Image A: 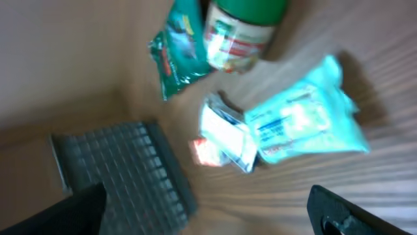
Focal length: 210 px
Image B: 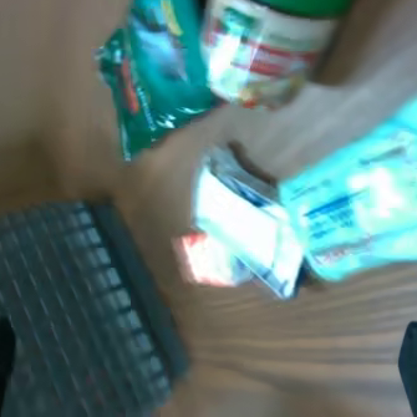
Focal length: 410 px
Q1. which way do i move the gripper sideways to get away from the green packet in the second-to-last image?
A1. left

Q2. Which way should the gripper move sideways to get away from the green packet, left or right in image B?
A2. left

